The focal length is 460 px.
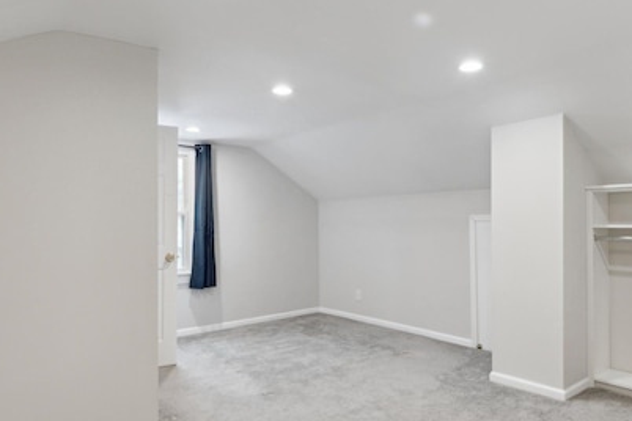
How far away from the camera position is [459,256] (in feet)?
15.7

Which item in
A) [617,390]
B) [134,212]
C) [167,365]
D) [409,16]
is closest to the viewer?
[409,16]

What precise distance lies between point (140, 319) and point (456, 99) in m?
2.65

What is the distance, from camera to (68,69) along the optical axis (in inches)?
102

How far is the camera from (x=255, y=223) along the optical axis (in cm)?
600

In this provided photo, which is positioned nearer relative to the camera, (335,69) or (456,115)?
(335,69)

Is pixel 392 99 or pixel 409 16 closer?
pixel 409 16

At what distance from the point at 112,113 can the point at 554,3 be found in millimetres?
2352

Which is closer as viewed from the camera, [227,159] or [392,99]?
[392,99]

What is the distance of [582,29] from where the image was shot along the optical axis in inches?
90.0

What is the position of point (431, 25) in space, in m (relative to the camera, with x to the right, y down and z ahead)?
(0.60, -0.95, 2.35)

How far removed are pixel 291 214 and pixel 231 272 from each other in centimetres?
113

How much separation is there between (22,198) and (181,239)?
3.24m

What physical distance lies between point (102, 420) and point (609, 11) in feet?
10.9

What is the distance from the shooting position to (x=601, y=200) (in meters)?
3.50

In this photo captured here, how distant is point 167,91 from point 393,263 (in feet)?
10.4

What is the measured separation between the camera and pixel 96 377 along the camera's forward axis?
260cm

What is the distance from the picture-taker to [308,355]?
446 centimetres

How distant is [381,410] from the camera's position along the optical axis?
3106mm

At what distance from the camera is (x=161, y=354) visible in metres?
4.33

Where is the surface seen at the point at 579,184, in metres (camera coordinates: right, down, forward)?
(1.99, -0.20, 3.35)

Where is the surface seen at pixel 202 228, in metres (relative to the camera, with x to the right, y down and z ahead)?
(-1.29, 0.21, 5.49)

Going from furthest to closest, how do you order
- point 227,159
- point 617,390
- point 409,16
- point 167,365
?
point 227,159, point 167,365, point 617,390, point 409,16
